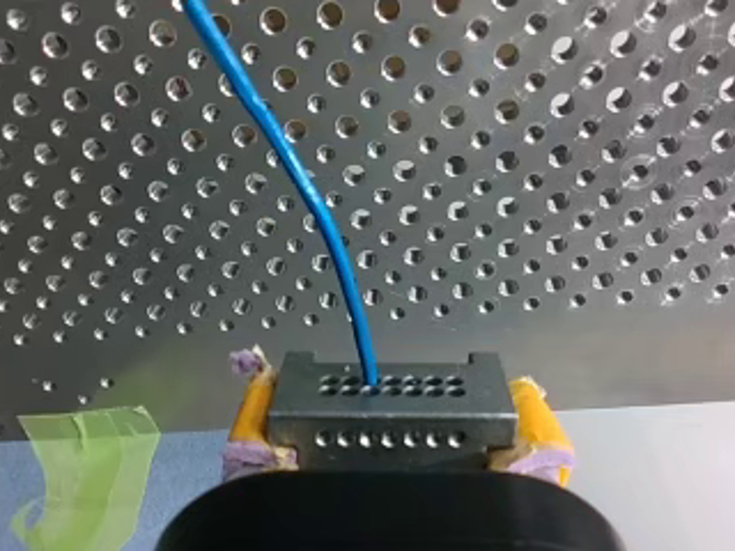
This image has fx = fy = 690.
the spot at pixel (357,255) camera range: 29.6 centimetres
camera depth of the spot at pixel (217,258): 30.0 centimetres
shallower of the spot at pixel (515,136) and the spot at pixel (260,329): the spot at pixel (515,136)
